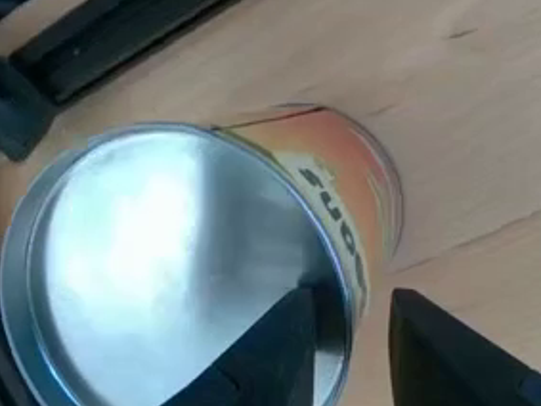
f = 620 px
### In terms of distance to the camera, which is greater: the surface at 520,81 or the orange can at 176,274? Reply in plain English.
Looks like the surface at 520,81.

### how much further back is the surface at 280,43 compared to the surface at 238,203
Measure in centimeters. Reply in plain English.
Close to 7.6 centimetres.

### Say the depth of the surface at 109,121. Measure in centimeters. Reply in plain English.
Depth: 21.0 centimetres.

